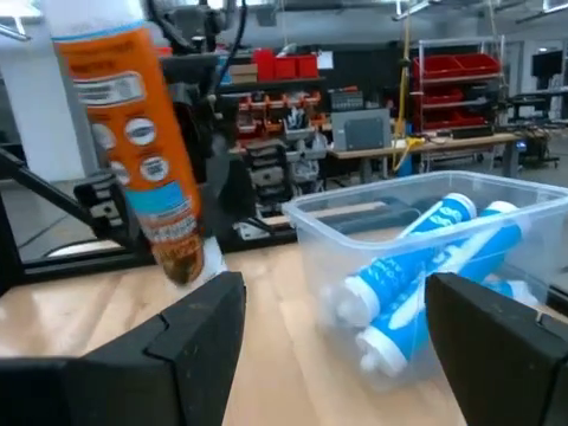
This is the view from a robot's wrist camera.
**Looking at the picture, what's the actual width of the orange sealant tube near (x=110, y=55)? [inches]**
1.8

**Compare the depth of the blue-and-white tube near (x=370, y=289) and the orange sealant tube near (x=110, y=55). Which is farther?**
blue-and-white tube

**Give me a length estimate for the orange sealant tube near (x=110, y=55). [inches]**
6.7

